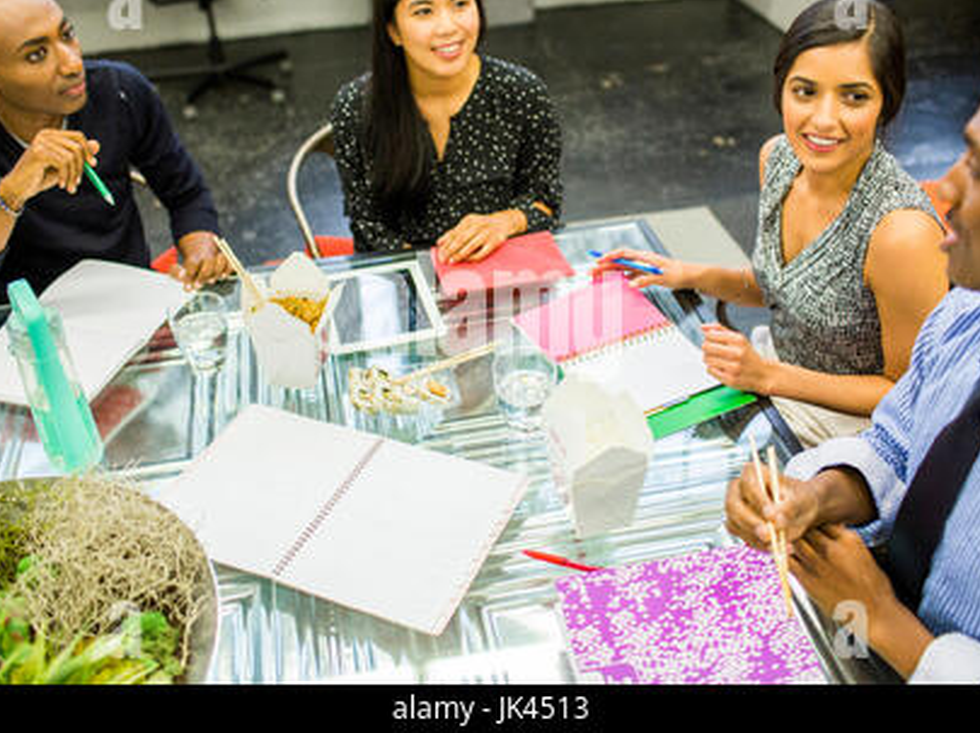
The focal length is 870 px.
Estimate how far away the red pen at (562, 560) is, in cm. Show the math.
Edge pixels: (523, 550), (599, 571)
True size parallel to the image plane ≈ 10.2 cm
Size in pixels = √((599 - 523)² + (571 - 550)²) = 79 px
Depth = focal length × true size / size in pixels = 870 × 10.2 / 79 = 112.3 cm
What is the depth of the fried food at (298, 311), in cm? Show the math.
Edge pixels: (271, 298), (316, 328)
True size parallel to the image plane ≈ 9.0 cm
Size in pixels = √((316 - 271)² + (328 - 298)²) = 54 px
Depth = focal length × true size / size in pixels = 870 × 9.0 / 54 = 145.0 cm
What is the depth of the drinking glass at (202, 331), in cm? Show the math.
Edge pixels: (199, 290), (199, 372)
True size parallel to the image plane ≈ 14.5 cm
Size in pixels = 372 - 290 = 82 px
Depth = focal length × true size / size in pixels = 870 × 14.5 / 82 = 153.8 cm
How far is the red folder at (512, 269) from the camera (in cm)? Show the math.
Edge pixels: (436, 279), (565, 256)
True size parallel to the image plane ≈ 25.2 cm
Size in pixels = √((565 - 436)² + (279 - 256)²) = 131 px
Depth = focal length × true size / size in pixels = 870 × 25.2 / 131 = 167.4 cm
